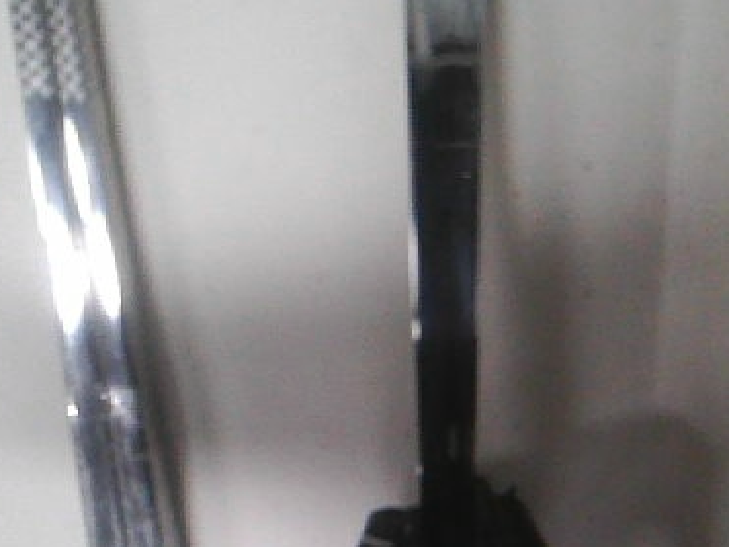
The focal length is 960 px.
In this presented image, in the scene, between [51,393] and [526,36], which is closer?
[526,36]

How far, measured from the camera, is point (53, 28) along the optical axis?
4.56 inches

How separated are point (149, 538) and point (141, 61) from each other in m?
0.064

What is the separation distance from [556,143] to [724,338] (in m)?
0.031

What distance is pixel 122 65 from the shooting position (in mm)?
117

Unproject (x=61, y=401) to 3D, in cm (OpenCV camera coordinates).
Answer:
(-4.0, 1.7, 13.1)

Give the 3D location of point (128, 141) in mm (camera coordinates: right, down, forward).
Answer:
(-28, -16, 119)

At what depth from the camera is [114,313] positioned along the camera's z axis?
0.411ft

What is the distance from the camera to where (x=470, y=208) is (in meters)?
0.114

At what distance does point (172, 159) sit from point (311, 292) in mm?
23

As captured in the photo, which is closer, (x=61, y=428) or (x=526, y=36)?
(x=526, y=36)

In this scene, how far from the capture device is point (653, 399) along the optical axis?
11.8cm

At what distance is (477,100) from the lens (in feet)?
0.363

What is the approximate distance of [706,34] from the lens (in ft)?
0.341

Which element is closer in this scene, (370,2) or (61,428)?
(370,2)

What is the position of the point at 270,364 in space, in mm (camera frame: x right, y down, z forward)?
(-12, 12, 125)

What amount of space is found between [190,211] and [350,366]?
0.028 metres

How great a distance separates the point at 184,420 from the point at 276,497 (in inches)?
0.63

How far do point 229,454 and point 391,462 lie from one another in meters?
0.022

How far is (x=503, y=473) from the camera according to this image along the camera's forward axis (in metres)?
0.124

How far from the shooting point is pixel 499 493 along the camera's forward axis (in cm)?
12.5
